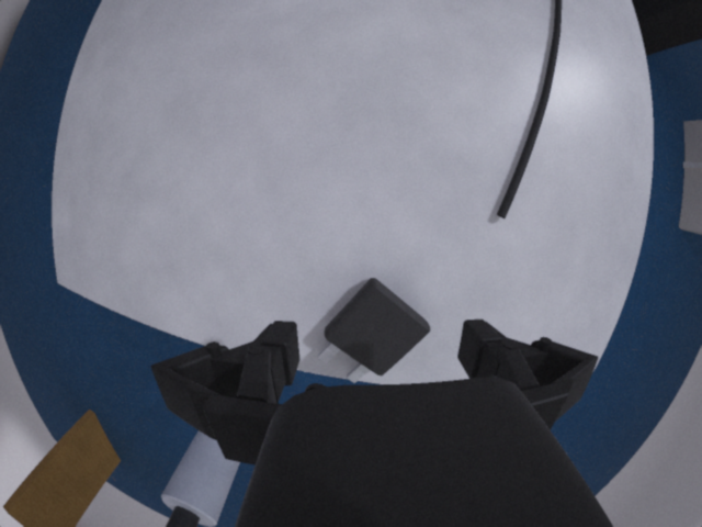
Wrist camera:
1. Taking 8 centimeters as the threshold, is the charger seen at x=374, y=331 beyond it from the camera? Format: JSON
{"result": true}
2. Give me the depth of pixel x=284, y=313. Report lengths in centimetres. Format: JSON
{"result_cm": 15.2}
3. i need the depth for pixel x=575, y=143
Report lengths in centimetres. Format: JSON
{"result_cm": 12.1}
